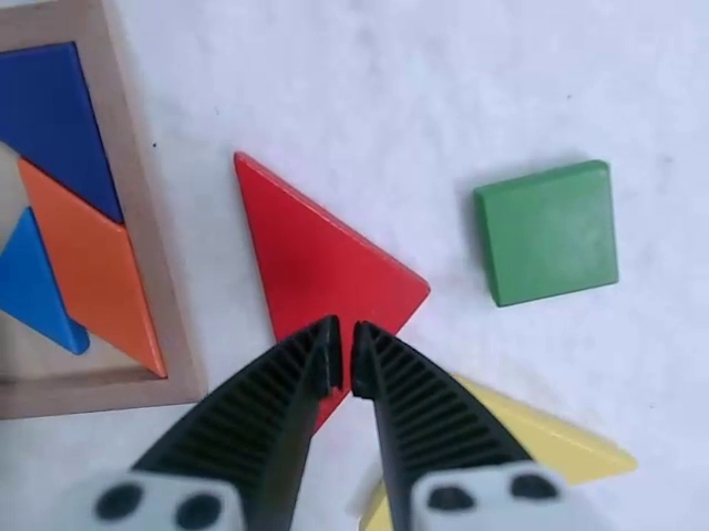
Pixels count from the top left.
Estimate the distance between the camera and point (x=257, y=133). [centimetres] Format: JSON
Answer: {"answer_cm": 14.4}
Say whether point (x=600, y=375) sits closer to the lens than point (x=524, y=211) does. Format: JSON
Answer: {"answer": false}
distance from camera to the red triangle located at (x=316, y=267)? [centimetres] Format: JSON
Answer: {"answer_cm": 14.6}
